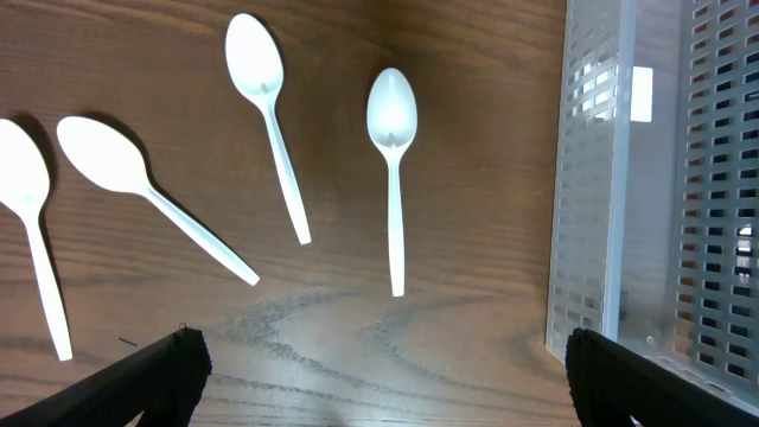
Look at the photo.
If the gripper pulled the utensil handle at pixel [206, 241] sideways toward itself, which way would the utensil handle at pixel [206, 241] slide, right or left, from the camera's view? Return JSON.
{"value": "right"}
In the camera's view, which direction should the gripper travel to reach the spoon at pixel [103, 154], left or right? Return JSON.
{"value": "left"}
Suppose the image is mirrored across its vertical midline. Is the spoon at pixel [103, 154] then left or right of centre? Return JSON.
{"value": "right"}
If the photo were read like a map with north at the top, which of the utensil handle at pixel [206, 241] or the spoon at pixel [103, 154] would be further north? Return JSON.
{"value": "the spoon"}
